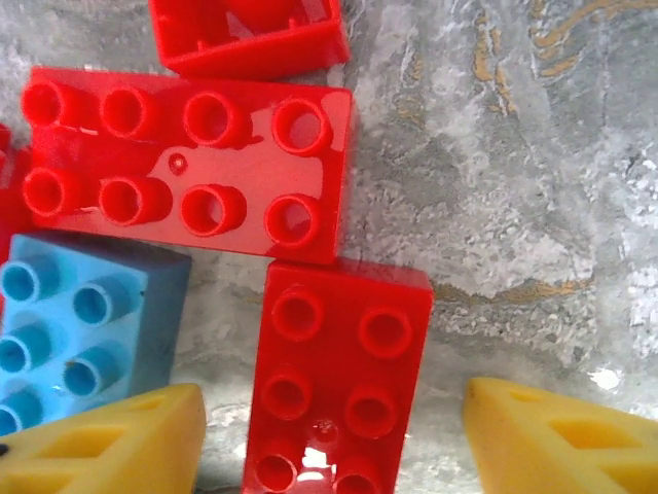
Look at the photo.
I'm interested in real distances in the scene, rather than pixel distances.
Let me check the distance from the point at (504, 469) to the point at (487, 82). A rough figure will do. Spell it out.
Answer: eight centimetres
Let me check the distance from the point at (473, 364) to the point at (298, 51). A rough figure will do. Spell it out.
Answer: eight centimetres
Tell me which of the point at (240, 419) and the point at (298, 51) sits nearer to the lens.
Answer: the point at (298, 51)
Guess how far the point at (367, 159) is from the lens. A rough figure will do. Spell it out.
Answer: nine centimetres
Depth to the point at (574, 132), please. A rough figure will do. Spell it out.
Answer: eight centimetres
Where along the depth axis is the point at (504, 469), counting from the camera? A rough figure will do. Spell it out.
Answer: eight centimetres
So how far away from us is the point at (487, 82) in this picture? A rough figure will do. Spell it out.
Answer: eight centimetres
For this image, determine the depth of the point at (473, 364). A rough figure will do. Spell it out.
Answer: nine centimetres
